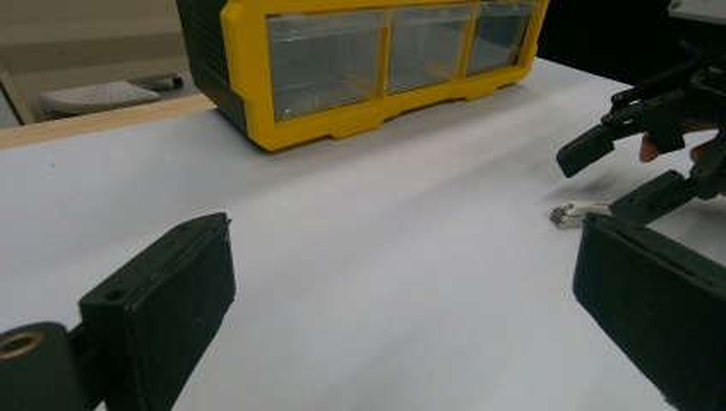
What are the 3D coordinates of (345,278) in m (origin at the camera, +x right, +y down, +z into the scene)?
(-0.010, 0.041, 0.213)

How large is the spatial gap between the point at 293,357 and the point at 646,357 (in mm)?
140

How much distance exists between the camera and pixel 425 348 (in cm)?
18.1

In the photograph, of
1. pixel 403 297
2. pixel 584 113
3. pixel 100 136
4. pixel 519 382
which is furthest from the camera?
pixel 584 113

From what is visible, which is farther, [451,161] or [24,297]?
[451,161]

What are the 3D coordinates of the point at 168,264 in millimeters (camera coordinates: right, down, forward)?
(-36, 11, 69)

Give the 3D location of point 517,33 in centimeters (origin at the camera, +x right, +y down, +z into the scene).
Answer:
(19.2, -21.4, 45.9)

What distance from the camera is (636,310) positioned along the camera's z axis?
75 millimetres

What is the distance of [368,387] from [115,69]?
1233 millimetres

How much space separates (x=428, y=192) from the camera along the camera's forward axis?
0.939ft

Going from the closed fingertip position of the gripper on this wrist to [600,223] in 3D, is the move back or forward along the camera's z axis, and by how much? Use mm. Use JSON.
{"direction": "back", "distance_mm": 30}

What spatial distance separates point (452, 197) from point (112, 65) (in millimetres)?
1158

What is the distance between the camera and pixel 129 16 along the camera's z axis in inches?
39.58

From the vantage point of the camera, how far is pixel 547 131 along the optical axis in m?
0.385

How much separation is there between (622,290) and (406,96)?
0.327 m

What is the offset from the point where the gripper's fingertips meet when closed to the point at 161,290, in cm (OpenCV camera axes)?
(-4.5, 0.7, -4.8)

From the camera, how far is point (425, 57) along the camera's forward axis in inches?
14.94

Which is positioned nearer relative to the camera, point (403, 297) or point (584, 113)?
point (403, 297)

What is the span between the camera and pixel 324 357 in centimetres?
17.4

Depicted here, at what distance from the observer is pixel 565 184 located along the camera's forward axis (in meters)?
0.307

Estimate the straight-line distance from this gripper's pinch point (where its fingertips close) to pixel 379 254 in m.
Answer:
0.118

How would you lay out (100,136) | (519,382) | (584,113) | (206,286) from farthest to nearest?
(584,113) → (100,136) → (519,382) → (206,286)

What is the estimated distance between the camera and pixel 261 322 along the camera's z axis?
18.7cm

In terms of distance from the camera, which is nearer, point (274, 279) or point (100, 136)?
point (274, 279)

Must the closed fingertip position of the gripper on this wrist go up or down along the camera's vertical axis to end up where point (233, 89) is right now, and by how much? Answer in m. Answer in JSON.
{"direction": "up", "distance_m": 0.092}

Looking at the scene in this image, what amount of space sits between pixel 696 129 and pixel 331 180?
0.270 m

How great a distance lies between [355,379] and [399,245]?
0.092 meters
